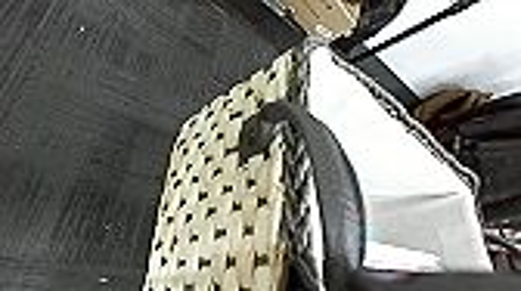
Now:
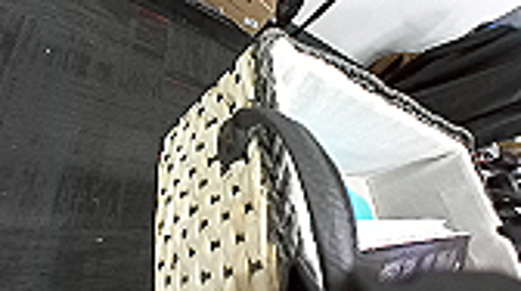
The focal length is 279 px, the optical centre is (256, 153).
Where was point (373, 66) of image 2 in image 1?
[430, 99]
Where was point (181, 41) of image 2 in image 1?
[234, 39]
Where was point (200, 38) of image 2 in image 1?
[256, 38]
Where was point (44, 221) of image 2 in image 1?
[40, 250]
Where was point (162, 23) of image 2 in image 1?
[217, 14]
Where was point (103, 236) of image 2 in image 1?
[109, 276]
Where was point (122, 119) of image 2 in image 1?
[155, 125]
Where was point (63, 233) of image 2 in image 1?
[60, 268]
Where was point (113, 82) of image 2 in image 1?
[152, 77]
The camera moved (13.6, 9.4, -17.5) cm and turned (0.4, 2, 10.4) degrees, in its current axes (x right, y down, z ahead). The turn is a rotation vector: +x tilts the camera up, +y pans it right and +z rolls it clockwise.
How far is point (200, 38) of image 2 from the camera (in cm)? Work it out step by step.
Match in image 1: (256, 38)
Lens distortion: small
With the camera's turn undone = (256, 38) rotated by (-0.4, -2, -10.4) degrees = (226, 43)
Shift in x = 226 - 200 = 26 px
Pixels from centre = 226 - 256 = -30 px
Depth = (focal length × move right - pixels from centre × move ahead) / shift = (279 × 13.6 - (-30) × (-17.5)) / 26 = (3794.4 - 525) / 26 = 3269.4 / 26 = 125.7 cm
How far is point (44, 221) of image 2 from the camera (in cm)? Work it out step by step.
Match in image 1: (40, 250)
Lens distortion: small
With the camera's turn undone = (40, 250) rotated by (-0.4, -2, -10.4) degrees = (46, 294)
Shift in y = 294 - 221 = 73 px
Pixels from centre = 294 - 153 = 141 px
Depth = (focal length × move down - pixels from centre × move ahead) / shift = (279 × 9.4 - 141 × (-17.5)) / 73 = (2622.6 - (-2467.5)) / 73 = 5090.1 / 73 = 69.7 cm
